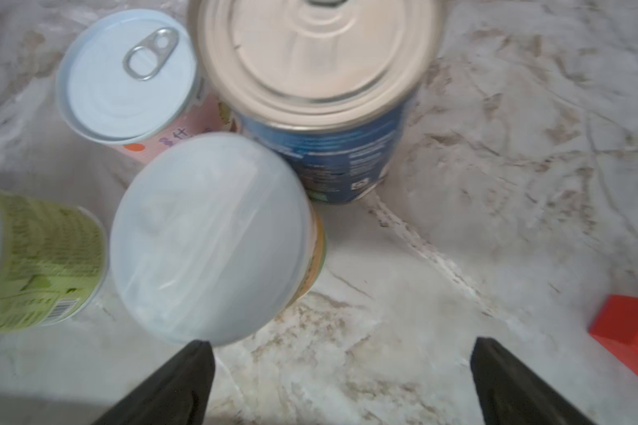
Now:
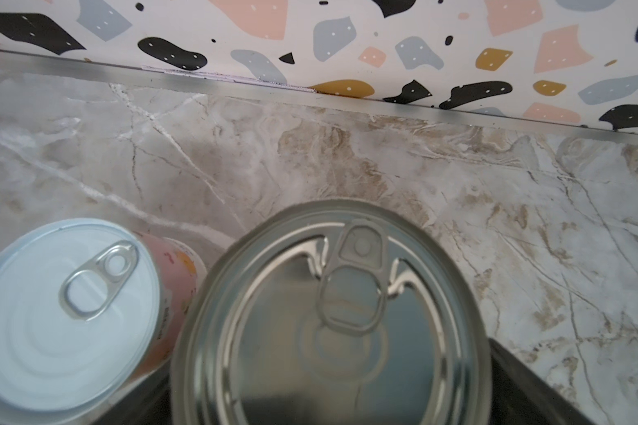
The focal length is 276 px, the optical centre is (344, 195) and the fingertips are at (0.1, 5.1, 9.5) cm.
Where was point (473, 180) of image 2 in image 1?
[483, 16]
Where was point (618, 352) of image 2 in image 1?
out of view
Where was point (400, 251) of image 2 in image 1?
out of view
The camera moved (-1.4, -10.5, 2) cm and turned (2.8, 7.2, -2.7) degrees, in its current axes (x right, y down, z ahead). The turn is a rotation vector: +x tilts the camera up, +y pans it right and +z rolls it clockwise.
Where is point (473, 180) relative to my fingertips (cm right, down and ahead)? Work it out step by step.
Match in image 1: (483, 16)
Lens distortion: small, but non-square pixels can throw off triangulation
Depth ≈ 21.6 cm
Right of the camera = (x − centre x) × depth ÷ focal length = (473 − 344) × 21.6 ÷ 276 = 10.1 cm
Down from the camera = (y − centre y) × depth ÷ focal length = (180 − 195) × 21.6 ÷ 276 = -1.2 cm
Offset = (right, down, depth) − fingertips = (10.1, -1.2, 21.6) − (0.1, 5.1, 9.5) = (10.0, -6.3, 12.1) cm
Would closing now pinch that exact spot? no
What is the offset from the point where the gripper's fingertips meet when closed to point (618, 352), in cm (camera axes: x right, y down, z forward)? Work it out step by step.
Match in image 1: out of view, so can't triangulate
Depth ≈ 19.3 cm
Right of the camera ≈ 19.2 cm
Down from the camera ≈ 10.3 cm
Offset = (right, down, depth) − fingertips = (19.2, 10.3, 19.3) − (0.1, 5.1, 9.5) = (19.1, 5.2, 9.8) cm
Would closing now pinch that exact spot? no
